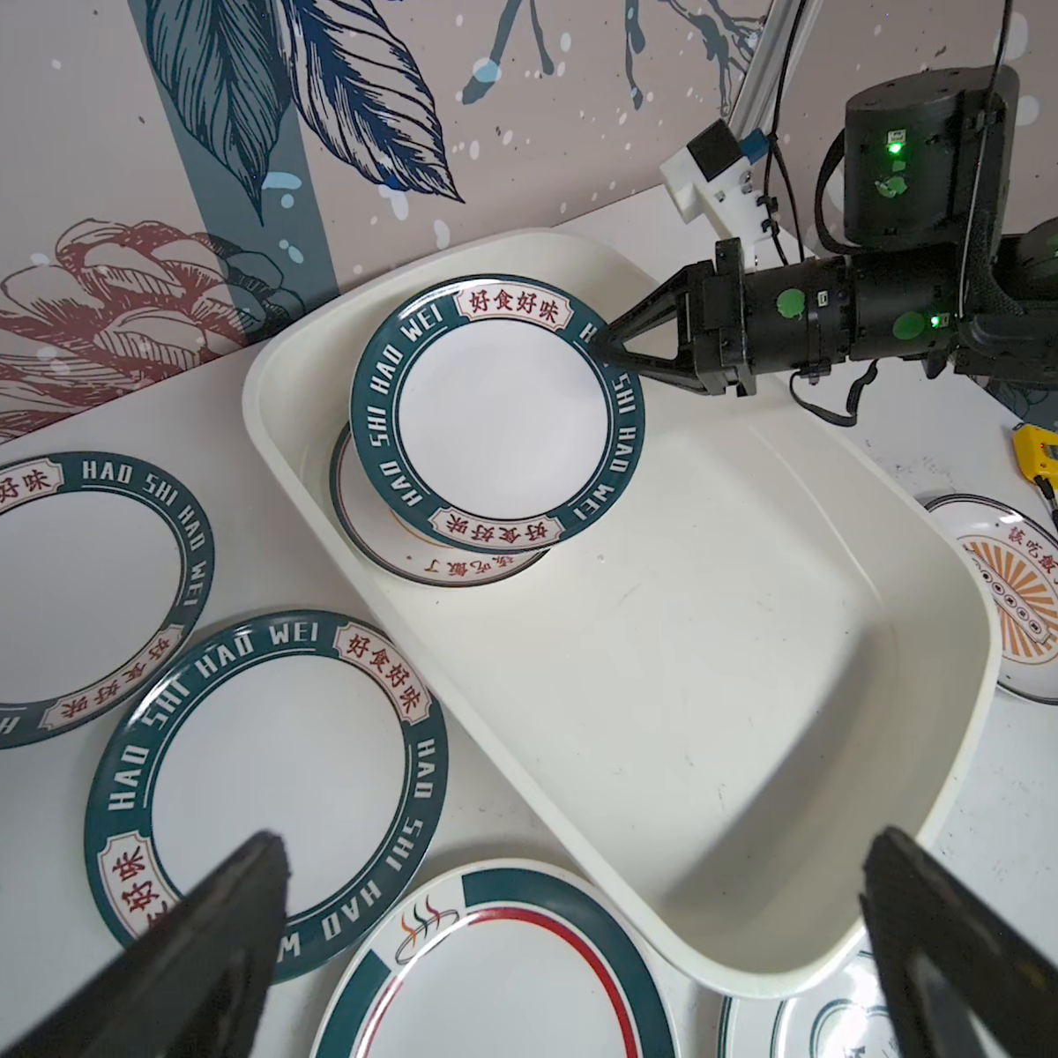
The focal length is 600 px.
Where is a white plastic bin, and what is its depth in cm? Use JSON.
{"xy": [722, 685], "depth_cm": 41.8}
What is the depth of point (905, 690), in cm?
42.4
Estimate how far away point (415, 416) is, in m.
0.381
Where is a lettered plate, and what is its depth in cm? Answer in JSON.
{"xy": [287, 736], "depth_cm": 34.7}
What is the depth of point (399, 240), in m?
0.550
